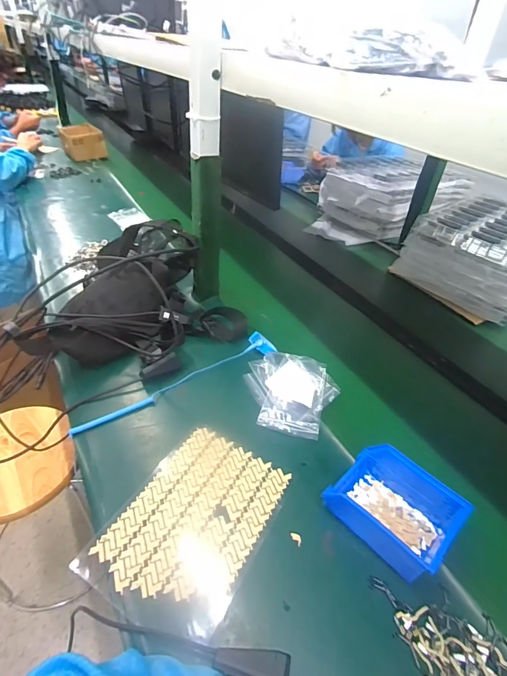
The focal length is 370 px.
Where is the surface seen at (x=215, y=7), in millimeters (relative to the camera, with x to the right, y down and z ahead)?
(-56, -487, 543)

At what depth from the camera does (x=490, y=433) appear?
0.676 metres

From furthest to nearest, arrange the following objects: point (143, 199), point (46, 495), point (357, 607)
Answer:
point (143, 199)
point (46, 495)
point (357, 607)

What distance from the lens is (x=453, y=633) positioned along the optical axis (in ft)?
1.303

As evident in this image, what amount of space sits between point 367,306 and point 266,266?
40.4 centimetres

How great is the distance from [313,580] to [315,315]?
70.4cm

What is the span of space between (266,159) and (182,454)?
3.066 feet

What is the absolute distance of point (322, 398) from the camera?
61.8cm

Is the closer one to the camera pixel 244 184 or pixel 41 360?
pixel 41 360

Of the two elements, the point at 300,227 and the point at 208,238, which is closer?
the point at 208,238

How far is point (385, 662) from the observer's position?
381 mm

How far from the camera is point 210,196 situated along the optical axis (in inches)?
27.63

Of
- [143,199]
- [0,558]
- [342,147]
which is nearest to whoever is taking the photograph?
[0,558]

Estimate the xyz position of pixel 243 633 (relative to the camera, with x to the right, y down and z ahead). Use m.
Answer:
(-0.011, 0.319, 0.398)

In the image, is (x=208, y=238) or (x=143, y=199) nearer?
(x=208, y=238)

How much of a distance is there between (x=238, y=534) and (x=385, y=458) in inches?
8.68

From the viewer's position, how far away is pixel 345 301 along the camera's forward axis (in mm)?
932

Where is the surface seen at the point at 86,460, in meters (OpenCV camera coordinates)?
(-0.241, 0.177, 0.531)

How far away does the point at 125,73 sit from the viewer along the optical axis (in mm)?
1776

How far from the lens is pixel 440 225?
0.899 metres

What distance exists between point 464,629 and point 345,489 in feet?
0.595

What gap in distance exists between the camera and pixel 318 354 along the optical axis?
0.742 m

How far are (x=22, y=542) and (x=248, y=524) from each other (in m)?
0.971
